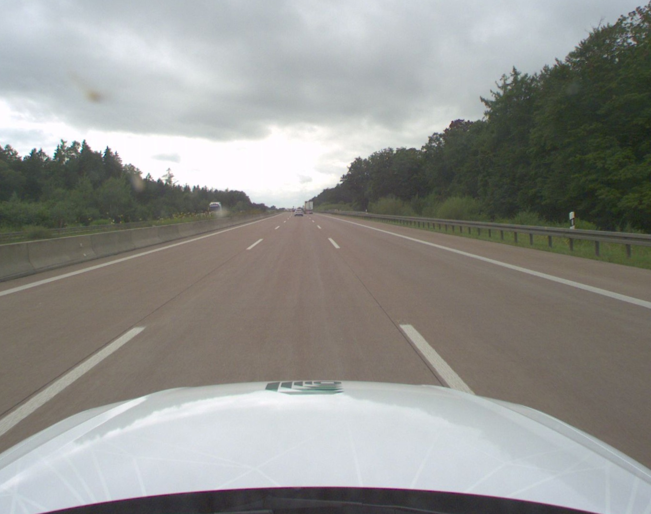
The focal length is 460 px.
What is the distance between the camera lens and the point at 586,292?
8452 millimetres

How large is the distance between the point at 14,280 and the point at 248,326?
7.26 m

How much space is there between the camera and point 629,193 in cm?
4248

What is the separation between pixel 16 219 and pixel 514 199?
7273cm

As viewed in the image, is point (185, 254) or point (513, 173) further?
point (513, 173)

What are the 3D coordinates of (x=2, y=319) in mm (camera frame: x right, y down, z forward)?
(-4566, 868, 6390)

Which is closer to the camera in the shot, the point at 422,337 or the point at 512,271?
the point at 422,337

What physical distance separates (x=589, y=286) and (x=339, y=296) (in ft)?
15.5

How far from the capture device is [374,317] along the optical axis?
21.7ft

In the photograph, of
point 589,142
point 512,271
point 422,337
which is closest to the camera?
point 422,337

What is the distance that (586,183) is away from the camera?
147 ft

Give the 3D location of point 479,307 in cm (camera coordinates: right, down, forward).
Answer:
(228, 72, 725)

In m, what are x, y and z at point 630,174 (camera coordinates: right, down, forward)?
(25.69, -7.07, 40.67)

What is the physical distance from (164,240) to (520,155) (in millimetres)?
53593

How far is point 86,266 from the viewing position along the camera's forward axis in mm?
12668

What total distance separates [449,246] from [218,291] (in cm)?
1123

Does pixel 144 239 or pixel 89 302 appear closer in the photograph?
pixel 89 302

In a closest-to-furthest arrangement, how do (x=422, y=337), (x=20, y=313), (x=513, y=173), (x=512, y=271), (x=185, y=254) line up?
(x=422, y=337) < (x=20, y=313) < (x=512, y=271) < (x=185, y=254) < (x=513, y=173)

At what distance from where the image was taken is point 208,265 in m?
12.6

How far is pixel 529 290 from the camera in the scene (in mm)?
8615

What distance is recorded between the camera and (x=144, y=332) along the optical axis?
582 centimetres

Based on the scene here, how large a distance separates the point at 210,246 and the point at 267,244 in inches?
93.8

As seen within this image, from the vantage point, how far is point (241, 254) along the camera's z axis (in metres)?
15.8
